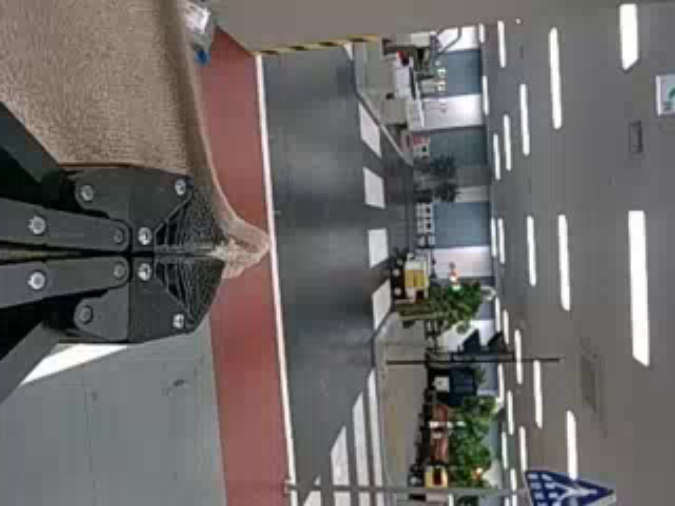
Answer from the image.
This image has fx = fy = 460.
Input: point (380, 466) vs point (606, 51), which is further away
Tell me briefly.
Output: Given point (380, 466) and point (606, 51), the farther one from the lens is point (380, 466).
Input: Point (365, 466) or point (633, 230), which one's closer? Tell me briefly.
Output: Between point (633, 230) and point (365, 466), the one more in the foreground is point (633, 230).
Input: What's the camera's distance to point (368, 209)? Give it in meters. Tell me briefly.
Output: From where the picture was taken, point (368, 209) is about 6.72 m away.
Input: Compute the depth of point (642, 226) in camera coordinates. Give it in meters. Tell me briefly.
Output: The distance between the lens and point (642, 226) is 3.40 m.
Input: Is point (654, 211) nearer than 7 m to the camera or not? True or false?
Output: True
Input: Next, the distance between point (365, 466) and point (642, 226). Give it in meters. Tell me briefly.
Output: The 3D distance between point (365, 466) and point (642, 226) comes to 3.97 m.
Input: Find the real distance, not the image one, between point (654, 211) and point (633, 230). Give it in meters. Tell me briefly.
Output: distance from point (654, 211) to point (633, 230) is roughly 0.37 m
